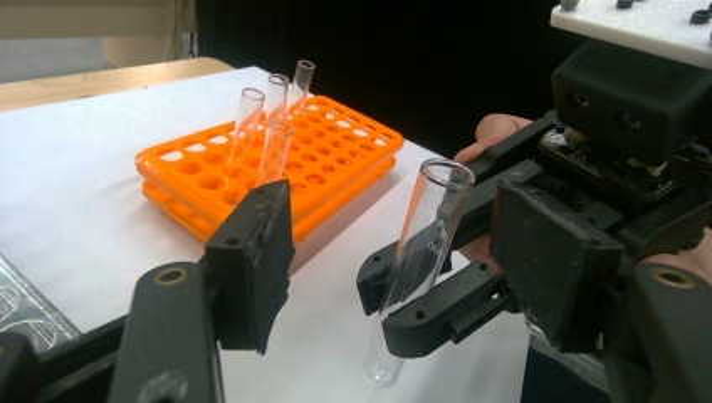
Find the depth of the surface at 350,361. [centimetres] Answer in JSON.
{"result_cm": 23.4}
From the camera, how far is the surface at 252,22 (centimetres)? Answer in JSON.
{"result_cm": 132.8}
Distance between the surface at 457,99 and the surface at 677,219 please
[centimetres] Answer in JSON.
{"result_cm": 99.9}
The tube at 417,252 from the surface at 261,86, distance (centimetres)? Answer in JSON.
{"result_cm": 49.3}
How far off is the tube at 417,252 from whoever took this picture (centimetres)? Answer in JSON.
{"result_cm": 11.1}
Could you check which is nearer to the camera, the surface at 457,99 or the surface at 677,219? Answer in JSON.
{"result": "surface at 677,219"}
